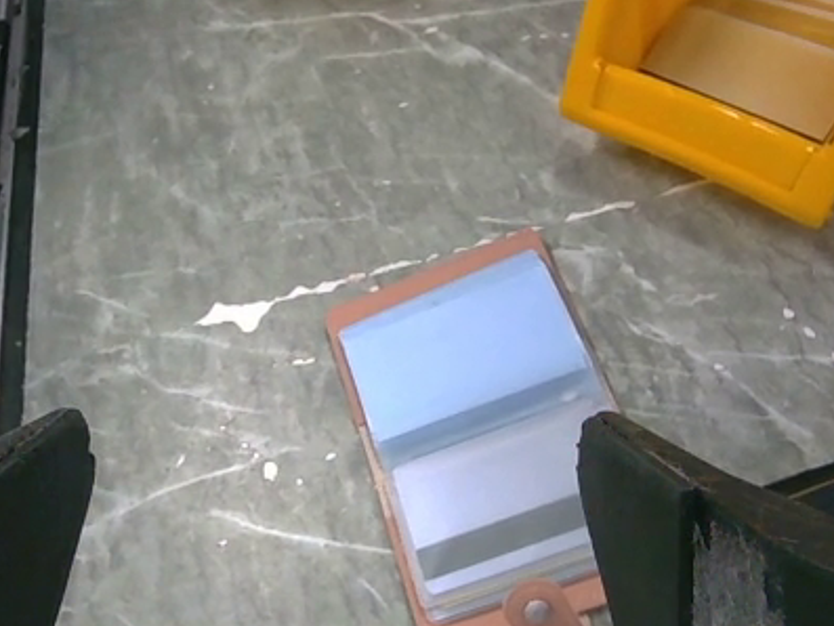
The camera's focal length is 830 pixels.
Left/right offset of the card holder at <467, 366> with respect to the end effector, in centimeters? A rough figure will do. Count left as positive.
-5
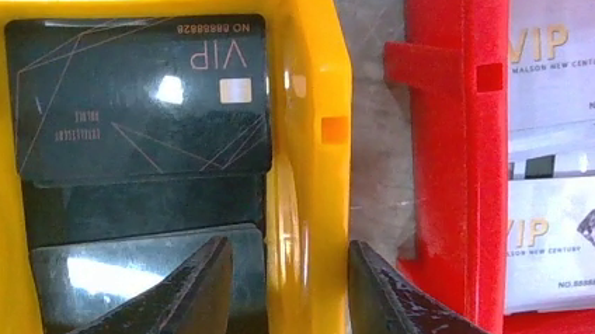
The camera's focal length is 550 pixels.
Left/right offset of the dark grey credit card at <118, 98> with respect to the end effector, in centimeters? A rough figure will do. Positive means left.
6
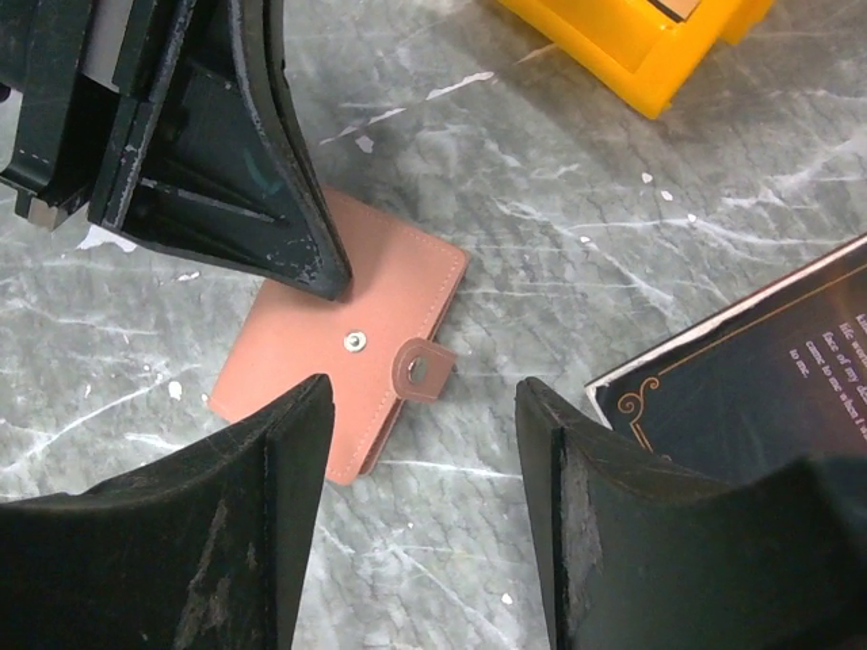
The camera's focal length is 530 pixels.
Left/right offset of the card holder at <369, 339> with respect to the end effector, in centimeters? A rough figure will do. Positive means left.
3
